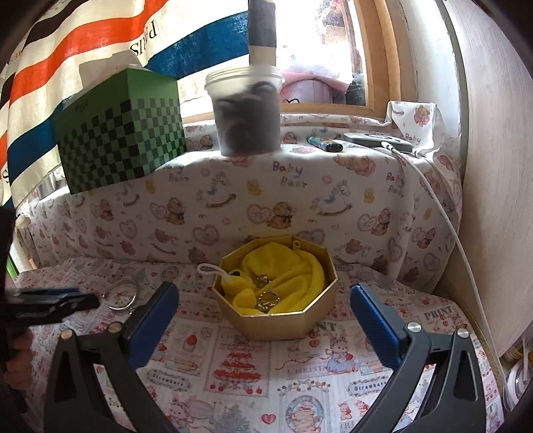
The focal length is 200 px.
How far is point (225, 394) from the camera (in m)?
0.120
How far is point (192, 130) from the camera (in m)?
0.290
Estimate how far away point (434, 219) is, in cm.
21.8
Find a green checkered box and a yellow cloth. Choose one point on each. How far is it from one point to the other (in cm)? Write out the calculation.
Green checkered box: pixel (123, 130), depth ~ 16.6 cm
Yellow cloth: pixel (295, 272), depth ~ 21.4 cm
Offset in the image plane ~ 24.5 cm
Depth offset = 21.4 - 16.6 = 4.8 cm
Distance = sqrt(offset in the image plane**2 + depth offset**2) = sqrt(24.5**2 + 4.8**2) = 25.0 cm
